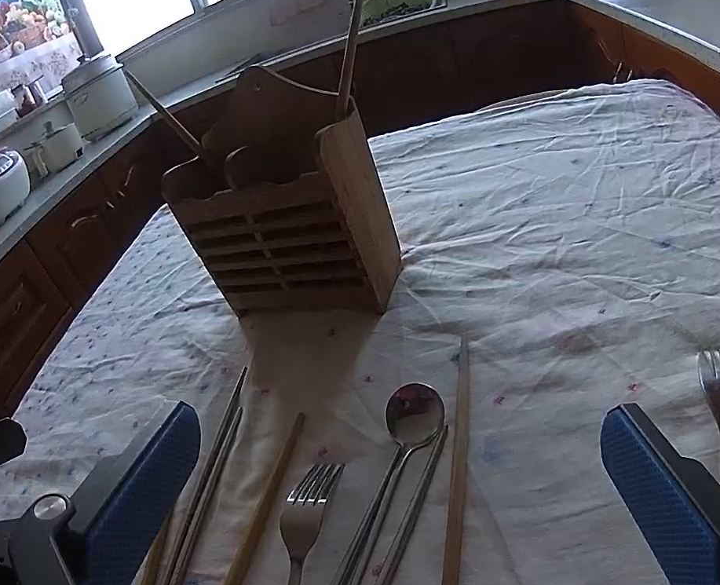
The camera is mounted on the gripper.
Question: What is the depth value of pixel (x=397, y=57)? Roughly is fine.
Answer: 133 centimeters

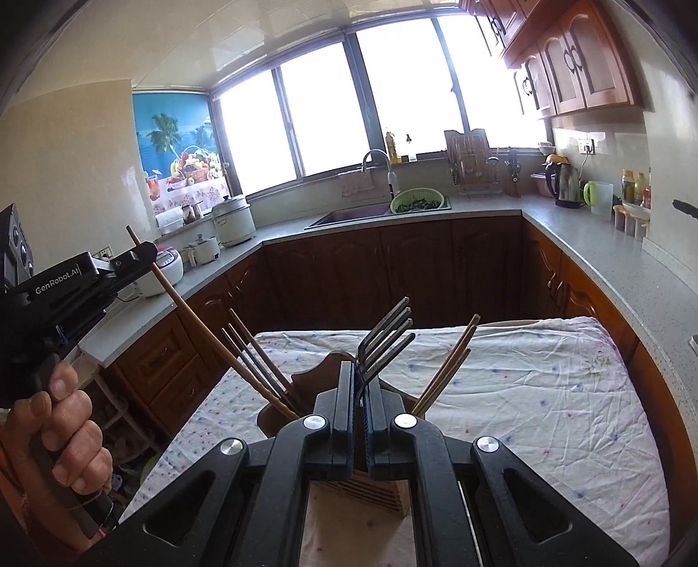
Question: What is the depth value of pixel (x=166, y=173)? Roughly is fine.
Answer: 147 centimeters

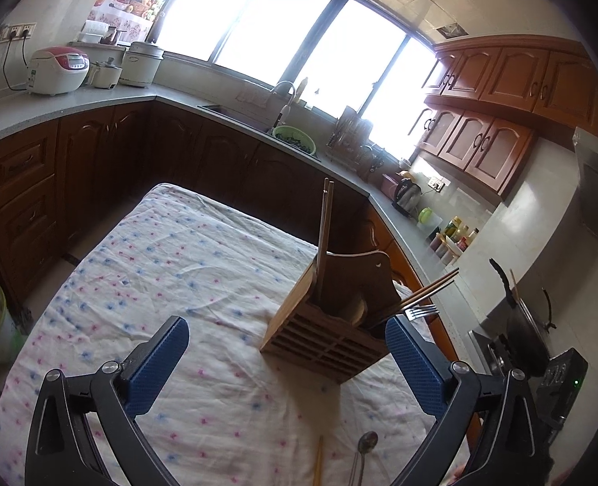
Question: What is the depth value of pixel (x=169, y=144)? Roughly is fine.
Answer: 121 centimeters

